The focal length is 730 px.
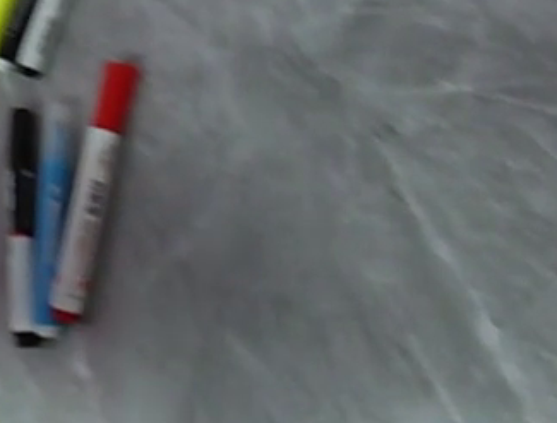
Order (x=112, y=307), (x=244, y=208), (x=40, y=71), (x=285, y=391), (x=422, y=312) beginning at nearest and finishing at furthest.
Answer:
(x=422, y=312) < (x=285, y=391) < (x=244, y=208) < (x=112, y=307) < (x=40, y=71)

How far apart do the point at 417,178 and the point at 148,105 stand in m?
0.158

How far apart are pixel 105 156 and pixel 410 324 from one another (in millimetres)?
186

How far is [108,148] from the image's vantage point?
382 millimetres

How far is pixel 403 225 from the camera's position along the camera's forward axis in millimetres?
306

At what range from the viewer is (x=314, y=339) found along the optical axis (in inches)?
12.48

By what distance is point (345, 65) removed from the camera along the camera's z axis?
33.0cm

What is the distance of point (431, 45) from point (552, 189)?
0.085 meters

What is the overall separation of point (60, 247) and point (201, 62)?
0.425ft

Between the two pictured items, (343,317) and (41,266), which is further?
(41,266)

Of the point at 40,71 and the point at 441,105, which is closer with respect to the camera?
the point at 441,105

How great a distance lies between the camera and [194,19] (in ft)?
1.240

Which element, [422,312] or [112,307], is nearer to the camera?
[422,312]

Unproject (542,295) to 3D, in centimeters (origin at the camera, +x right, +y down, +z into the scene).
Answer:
(10.4, 3.5, 27.2)

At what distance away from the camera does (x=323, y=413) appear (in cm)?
30.9

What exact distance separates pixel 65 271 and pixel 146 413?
0.088m

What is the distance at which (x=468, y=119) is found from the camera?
0.297 m

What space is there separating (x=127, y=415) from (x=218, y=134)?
0.499 ft

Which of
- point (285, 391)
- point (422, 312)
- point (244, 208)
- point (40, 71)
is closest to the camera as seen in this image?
point (422, 312)

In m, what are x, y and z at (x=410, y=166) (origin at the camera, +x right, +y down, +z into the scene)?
(0.057, -0.018, 0.308)

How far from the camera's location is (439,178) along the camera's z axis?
0.300 meters

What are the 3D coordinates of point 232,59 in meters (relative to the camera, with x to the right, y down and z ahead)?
(-0.023, -0.077, 0.362)

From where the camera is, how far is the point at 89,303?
1.261 ft
